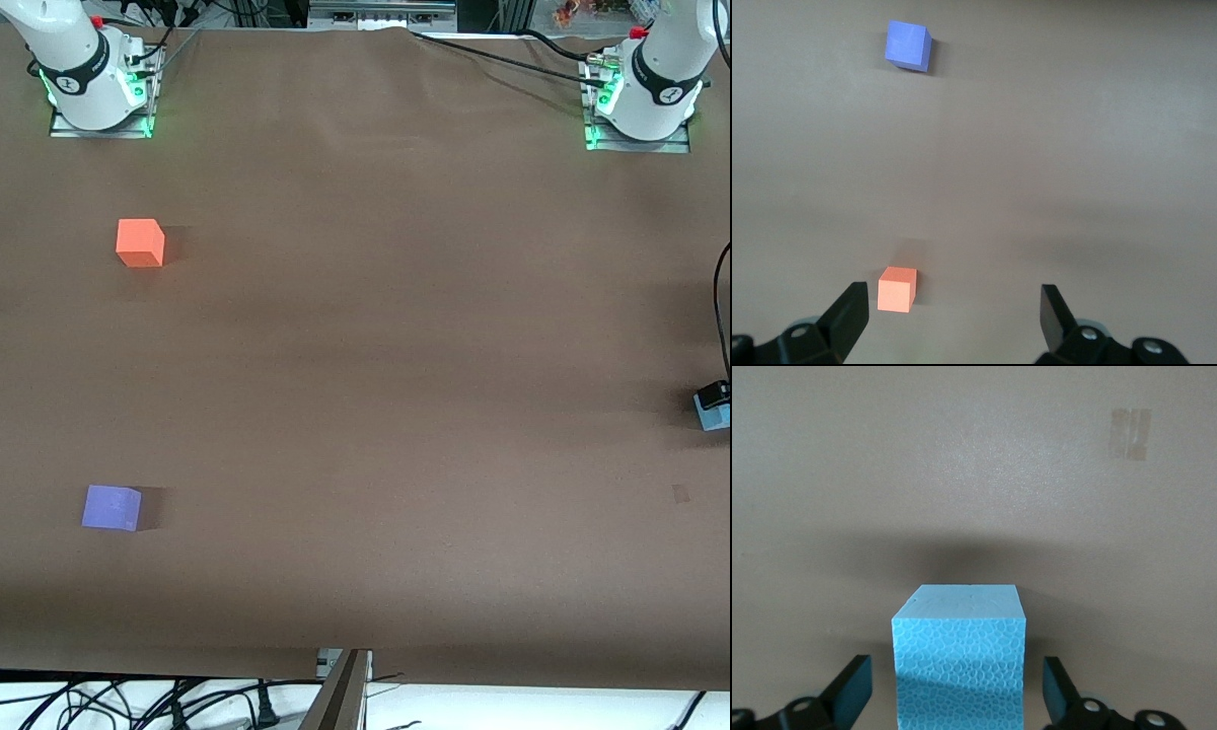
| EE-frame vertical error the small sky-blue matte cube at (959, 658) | Up by 0.021 meters. |
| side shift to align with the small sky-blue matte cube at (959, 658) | Right by 0.003 meters. |
